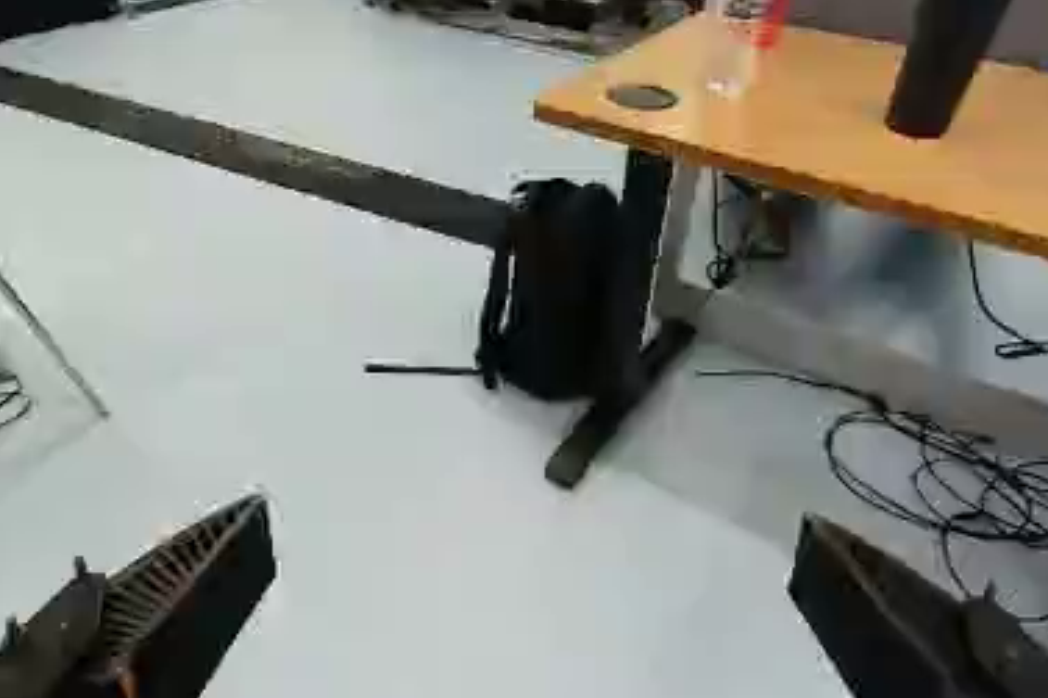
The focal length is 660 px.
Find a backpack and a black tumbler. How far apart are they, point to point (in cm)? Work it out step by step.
Backpack: at (546, 301), depth ~ 130.0 cm
Black tumbler: at (960, 12), depth ~ 68.2 cm
Difference in the image plane ~ 48.2 cm
Depth difference = 130.0 - 68.2 = 61.8 cm
Straight-line distance = sqrt(difference in the image plane**2 + depth difference**2) = sqrt(48.2**2 + 61.8**2) = 78.4 cm
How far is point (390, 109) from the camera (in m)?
2.610
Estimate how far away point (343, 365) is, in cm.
147.8
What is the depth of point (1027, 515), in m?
1.237
